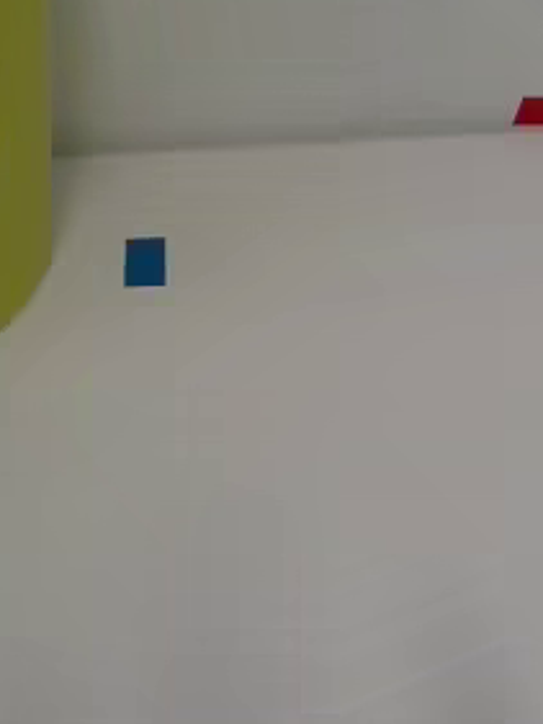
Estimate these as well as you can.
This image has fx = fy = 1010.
which is deeper the point at (521, 408) or the point at (222, 207)
A: the point at (521, 408) B: the point at (222, 207)
Answer: B
what is distance between the point at (93, 27) and the point at (199, 258)
A: 257 millimetres B: 141 millimetres C: 467 millimetres D: 851 millimetres
Answer: B
Is the point at (93, 27) in excess of 1000 millimetres from the lens?
A: Yes B: No
Answer: B
Which one is closer to the lens, the point at (178, 532) or the point at (492, 297), in this image?
A: the point at (178, 532) B: the point at (492, 297)
Answer: A
Is the point at (199, 258) more distant from the camera than 200 millimetres?
A: No B: Yes
Answer: B
Find the depth of the point at (490, 191).
A: 824 millimetres B: 534 millimetres
Answer: B
What is the direct line distance between the point at (521, 408) and the point at (222, 207)?
A: 336 millimetres B: 596 millimetres C: 189 millimetres D: 106 millimetres
Answer: C
